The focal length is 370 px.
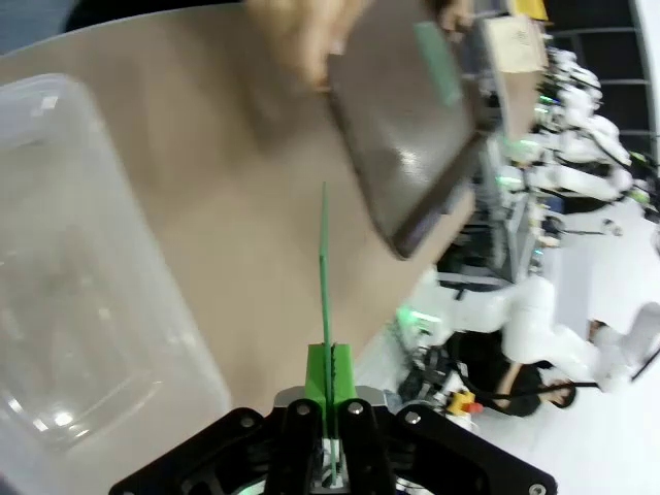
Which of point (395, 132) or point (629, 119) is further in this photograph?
point (629, 119)

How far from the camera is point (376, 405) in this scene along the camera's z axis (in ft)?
0.37

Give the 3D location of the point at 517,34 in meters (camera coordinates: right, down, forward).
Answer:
(0.808, -0.941, 1.283)

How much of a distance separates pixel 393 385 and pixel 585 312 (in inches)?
57.05

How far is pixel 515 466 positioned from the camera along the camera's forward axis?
7.6cm

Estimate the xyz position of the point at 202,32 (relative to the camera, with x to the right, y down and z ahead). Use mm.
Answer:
(-154, -260, 372)

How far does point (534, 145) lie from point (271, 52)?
2.50 meters

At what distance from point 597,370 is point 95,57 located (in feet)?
4.01

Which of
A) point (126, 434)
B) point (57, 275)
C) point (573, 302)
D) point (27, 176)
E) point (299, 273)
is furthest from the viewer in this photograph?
point (573, 302)

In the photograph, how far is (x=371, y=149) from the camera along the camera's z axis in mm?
362

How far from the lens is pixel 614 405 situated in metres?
1.95

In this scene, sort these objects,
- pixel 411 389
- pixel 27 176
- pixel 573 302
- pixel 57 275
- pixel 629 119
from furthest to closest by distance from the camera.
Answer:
pixel 629 119
pixel 573 302
pixel 411 389
pixel 57 275
pixel 27 176

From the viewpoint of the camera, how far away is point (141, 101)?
328 mm

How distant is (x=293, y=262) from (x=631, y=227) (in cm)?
425.7

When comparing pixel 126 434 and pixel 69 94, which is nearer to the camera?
pixel 69 94

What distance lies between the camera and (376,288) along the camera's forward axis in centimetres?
67.3

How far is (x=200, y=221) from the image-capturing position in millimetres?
396

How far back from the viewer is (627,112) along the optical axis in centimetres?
379.7

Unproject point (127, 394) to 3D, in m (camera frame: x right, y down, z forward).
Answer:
(-0.213, 0.150, 0.327)

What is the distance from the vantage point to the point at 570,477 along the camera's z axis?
1.79 m

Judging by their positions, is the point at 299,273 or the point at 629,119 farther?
the point at 629,119

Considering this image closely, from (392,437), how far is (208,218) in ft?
1.16

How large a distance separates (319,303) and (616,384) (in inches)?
34.56
